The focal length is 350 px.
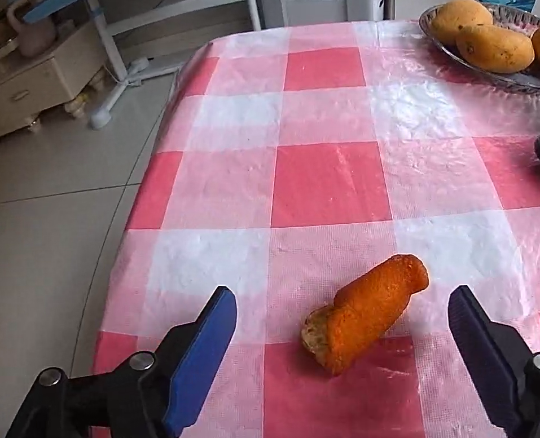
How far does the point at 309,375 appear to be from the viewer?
0.389 feet

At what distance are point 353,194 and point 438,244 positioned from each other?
0.048 meters

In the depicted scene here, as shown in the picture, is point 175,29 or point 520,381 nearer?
point 520,381

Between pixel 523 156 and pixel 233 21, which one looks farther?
pixel 233 21

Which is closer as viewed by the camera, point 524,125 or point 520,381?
point 520,381

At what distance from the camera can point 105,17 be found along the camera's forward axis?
3.697 ft

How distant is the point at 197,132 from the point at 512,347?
0.657 feet

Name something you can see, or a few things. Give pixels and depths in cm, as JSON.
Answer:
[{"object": "orange peel", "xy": [365, 321], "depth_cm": 11.1}, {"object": "checked tabletop", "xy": [331, 184], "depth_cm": 17.1}, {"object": "dish", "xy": [506, 80], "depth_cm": 18.2}]

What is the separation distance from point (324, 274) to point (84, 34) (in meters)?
1.391

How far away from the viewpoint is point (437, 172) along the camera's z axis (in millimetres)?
162

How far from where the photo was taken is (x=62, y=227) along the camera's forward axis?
856mm

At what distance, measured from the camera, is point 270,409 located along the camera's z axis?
11.4cm

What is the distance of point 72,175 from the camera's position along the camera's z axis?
3.233 feet

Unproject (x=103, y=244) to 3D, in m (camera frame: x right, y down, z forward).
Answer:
(-0.411, 0.065, 0.785)

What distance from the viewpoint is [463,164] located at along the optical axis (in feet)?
0.527

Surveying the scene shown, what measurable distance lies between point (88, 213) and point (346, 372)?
915 mm

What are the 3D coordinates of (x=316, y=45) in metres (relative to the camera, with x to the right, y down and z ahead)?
(0.033, -0.142, 0.259)

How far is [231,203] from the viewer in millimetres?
175
